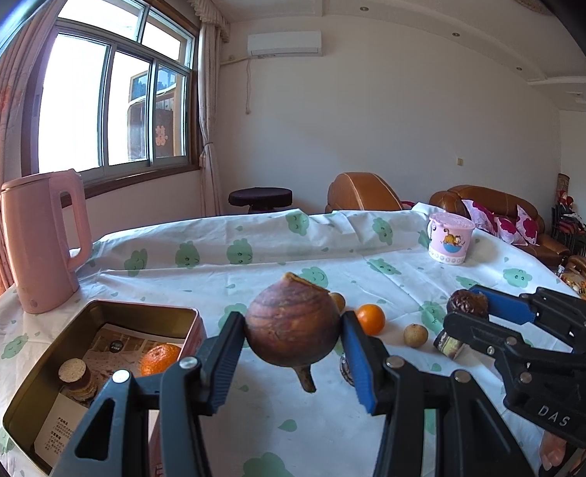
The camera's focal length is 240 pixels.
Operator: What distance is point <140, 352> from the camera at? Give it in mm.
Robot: approximately 186 mm
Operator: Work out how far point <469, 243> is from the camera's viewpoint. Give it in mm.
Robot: approximately 421 mm
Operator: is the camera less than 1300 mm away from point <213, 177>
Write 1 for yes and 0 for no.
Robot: 0
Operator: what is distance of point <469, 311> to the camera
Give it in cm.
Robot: approximately 11.1 cm
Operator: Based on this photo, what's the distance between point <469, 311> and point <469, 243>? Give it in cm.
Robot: approximately 42.3 cm
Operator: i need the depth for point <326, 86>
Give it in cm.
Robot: approximately 213.8 cm
